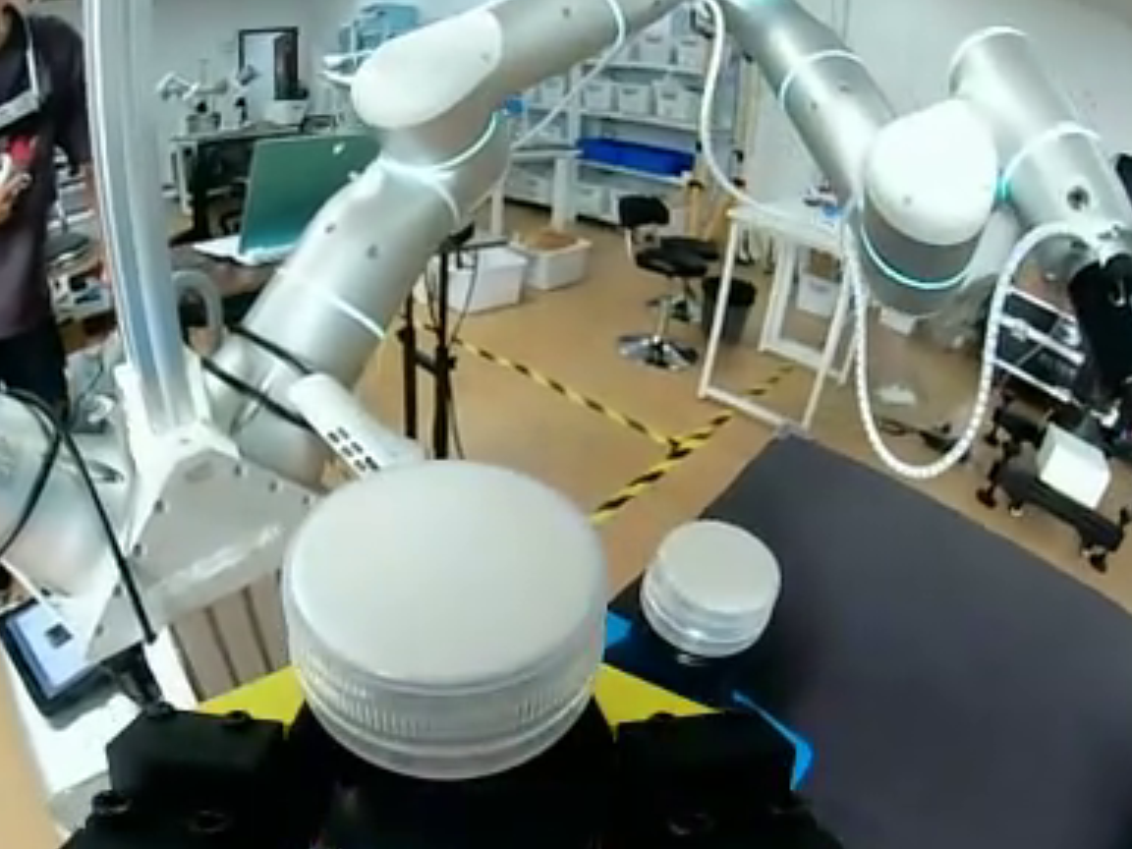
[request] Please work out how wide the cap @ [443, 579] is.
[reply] 3.9 cm
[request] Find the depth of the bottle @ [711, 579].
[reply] 16.4 cm
